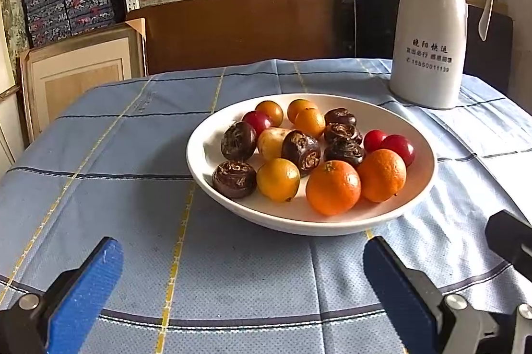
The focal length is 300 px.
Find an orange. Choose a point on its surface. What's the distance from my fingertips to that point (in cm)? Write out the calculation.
Where the fingertips would meet: pixel (242, 235), depth: about 13.1 cm
Orange: pixel (333, 189), depth: about 21.3 cm
Forward = object depth - fingertip depth = 21.3 - 13.1 = 8.2 cm
Right of the fingertips: about 6.8 cm
Down from the fingertips: about -1.1 cm
Straight-line distance = sqrt(forward^2 + right^2 + down^2) = sqrt(8.2^2 + 6.8^2 + (-1.1)^2) = 10.7 cm
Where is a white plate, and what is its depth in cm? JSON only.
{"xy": [207, 144], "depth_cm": 31.8}
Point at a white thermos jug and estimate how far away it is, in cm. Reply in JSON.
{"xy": [431, 25], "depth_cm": 36.8}
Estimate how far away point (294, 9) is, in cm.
107.8
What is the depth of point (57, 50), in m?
1.047
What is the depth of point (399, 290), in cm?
7.5
